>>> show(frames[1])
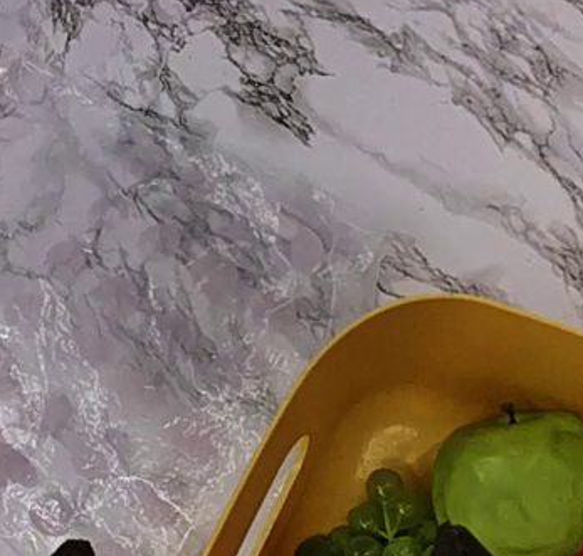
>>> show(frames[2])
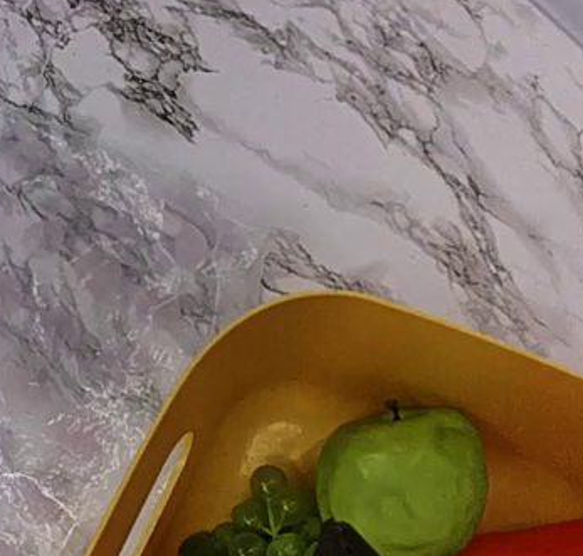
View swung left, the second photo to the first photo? yes
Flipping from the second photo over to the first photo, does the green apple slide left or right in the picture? right
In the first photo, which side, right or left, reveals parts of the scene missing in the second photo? left
